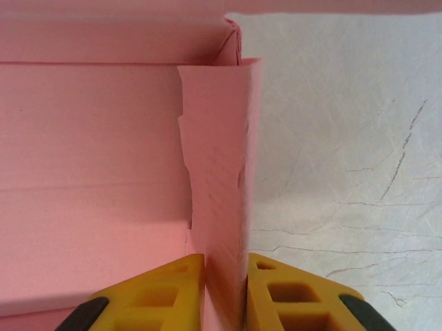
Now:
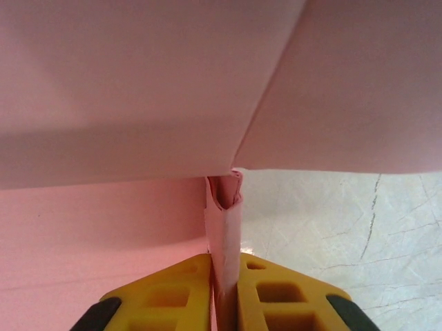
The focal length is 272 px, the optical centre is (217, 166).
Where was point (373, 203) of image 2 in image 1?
[406, 141]
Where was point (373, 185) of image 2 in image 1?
[410, 122]
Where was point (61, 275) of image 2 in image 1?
[78, 164]
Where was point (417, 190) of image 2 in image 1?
out of view
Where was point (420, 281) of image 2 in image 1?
[432, 232]
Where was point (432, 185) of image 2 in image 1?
out of view
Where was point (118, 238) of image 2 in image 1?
[142, 134]
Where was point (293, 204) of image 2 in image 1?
[326, 127]
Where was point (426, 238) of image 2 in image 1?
out of view
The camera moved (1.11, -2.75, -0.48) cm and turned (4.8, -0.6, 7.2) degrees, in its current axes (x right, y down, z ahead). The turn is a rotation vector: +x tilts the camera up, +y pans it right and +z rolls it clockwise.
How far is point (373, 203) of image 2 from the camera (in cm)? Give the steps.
Match in image 1: (406, 141)
Lens distortion: small
Without the rotation = (406, 141) rotated by (-4.8, 0.6, -7.2) degrees = (406, 140)
Parallax in y = 140 - 203 = -63 px
Pixels from centre = 140 - 166 = -26 px
Depth = (focal length * move down - pixels from centre * move ahead) / parallax = (272 * (-2.75) - (-26) * (-0.48)) / (-63) = (-748 - 12.48) / (-63) = -760.48 / (-63) = 12.1 cm
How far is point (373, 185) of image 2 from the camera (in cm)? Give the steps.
Match in image 1: (410, 122)
Lens distortion: small
Without the rotation = (410, 122) rotated by (-4.8, 0.6, -7.2) degrees = (406, 121)
Parallax in y = 121 - 185 = -64 px
Pixels from centre = 121 - 166 = -45 px
Depth = (focal length * move down - pixels from centre * move ahead) / parallax = (272 * (-2.75) - (-45) * (-0.48)) / (-64) = (-748 - 21.6) / (-64) = -769.6 / (-64) = 12.0 cm
